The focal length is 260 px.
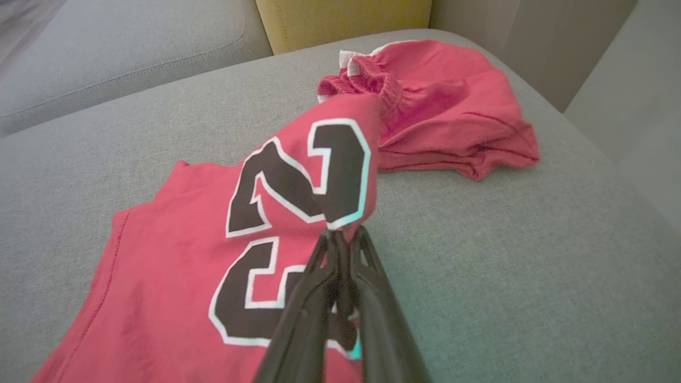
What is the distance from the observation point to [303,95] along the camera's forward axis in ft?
0.963

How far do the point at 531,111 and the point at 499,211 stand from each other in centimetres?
13.3

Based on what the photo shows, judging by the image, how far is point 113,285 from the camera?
17.3 cm

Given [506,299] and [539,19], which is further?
[539,19]

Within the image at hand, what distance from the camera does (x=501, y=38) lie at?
0.378m

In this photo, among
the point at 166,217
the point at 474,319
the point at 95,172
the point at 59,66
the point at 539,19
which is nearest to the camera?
the point at 474,319

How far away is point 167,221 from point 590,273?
29.1 cm

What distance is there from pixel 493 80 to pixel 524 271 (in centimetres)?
16.3

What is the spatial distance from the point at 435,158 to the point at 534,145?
82 millimetres

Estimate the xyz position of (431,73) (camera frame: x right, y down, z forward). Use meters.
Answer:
(0.085, -0.131, 0.246)

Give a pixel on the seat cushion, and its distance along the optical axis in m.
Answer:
[506, 276], 0.177 m

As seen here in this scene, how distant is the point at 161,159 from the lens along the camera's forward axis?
25.0cm

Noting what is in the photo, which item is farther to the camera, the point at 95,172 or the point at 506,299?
the point at 95,172

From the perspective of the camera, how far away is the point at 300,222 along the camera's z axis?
0.347 ft

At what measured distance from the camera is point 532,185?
0.210 metres

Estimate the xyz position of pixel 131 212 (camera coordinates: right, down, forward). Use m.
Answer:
(-0.165, 0.000, 0.202)

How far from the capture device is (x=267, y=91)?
304 millimetres

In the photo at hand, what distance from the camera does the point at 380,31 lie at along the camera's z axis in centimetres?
47.5
